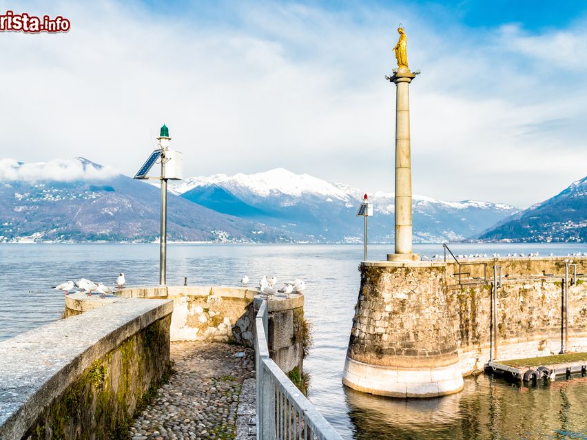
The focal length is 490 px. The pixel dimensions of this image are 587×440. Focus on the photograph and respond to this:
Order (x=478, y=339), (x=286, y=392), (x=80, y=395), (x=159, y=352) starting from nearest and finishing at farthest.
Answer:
(x=286, y=392) → (x=80, y=395) → (x=159, y=352) → (x=478, y=339)

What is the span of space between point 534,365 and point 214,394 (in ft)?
84.4

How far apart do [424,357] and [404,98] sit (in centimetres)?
1237

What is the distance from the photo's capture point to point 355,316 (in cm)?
2473

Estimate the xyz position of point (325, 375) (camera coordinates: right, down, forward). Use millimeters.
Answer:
(1928, 9437, 29713)

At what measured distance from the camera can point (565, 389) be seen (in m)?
28.1

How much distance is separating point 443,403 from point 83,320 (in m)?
19.5

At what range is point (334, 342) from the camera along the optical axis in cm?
3939

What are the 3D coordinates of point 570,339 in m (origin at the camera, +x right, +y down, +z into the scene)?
(18.82, 8.13, 34.12)

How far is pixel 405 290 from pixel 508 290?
41.6 ft

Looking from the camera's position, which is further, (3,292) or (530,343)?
(3,292)

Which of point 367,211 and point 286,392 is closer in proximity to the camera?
point 286,392

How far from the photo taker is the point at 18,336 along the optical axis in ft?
22.6

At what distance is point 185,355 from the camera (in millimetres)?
13101

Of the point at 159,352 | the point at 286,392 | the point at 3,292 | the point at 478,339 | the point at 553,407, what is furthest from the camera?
the point at 3,292

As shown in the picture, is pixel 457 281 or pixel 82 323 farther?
pixel 457 281

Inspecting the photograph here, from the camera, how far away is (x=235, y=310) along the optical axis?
49.0 feet

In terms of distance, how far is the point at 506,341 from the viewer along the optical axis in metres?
31.7

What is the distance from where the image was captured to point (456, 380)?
78.6 ft

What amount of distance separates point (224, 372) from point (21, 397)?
789cm

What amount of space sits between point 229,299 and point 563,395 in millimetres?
21735

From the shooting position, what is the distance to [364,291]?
23676 millimetres

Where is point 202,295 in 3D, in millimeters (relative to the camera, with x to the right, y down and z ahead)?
(-2811, 2312, 14928)
